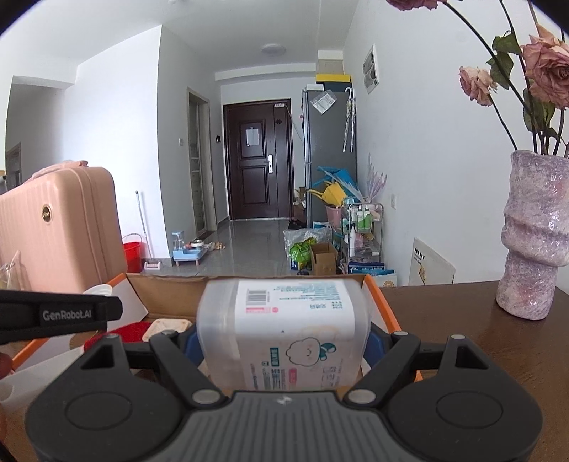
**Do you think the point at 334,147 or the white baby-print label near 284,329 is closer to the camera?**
The white baby-print label near 284,329 sits closer.

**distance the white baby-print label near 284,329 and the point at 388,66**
They're about 1.81 m apart.

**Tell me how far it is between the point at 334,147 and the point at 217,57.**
Somewhere around 2.34 m.

